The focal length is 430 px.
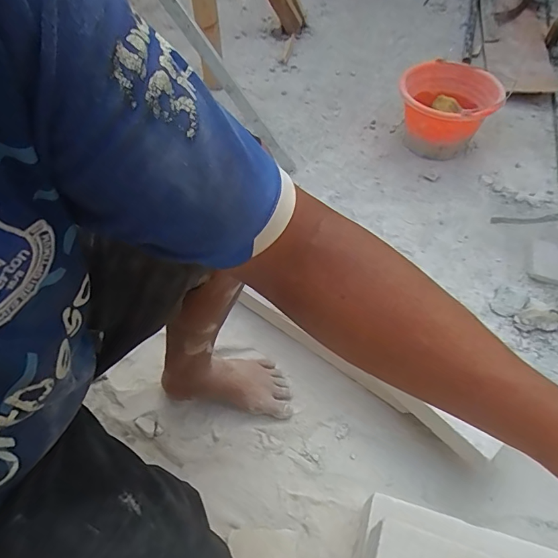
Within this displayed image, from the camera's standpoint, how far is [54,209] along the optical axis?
24.7 cm

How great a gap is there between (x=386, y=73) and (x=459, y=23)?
61.9 centimetres

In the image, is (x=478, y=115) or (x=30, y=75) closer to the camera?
(x=30, y=75)

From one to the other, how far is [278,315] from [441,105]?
0.76 m

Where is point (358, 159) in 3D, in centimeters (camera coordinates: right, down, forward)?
(22.1, -33.4, 119.4)

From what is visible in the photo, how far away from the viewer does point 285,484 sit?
0.68 meters

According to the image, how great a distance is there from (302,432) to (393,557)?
295mm

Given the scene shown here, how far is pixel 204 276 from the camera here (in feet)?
1.52

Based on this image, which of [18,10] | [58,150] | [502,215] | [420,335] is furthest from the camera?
[502,215]

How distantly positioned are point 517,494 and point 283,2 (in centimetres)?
176.7

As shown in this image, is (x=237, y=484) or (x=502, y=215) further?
(x=502, y=215)

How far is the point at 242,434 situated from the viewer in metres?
0.73

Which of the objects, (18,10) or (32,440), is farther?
(32,440)

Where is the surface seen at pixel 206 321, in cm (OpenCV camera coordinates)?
(-9.4, 5.5, 55.5)

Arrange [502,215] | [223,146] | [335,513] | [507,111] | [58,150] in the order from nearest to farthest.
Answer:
[58,150] → [223,146] → [335,513] → [502,215] → [507,111]

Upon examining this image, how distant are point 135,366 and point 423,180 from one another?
0.83m

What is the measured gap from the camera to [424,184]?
3.658ft

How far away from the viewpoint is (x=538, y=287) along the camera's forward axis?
0.90 meters

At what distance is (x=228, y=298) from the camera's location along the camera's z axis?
52.5 centimetres

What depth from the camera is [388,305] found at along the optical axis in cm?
28.4

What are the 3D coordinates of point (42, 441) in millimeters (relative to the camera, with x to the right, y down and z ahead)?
(-196, 135, 354)

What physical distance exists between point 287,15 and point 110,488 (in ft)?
5.99

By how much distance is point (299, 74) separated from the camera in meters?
1.50
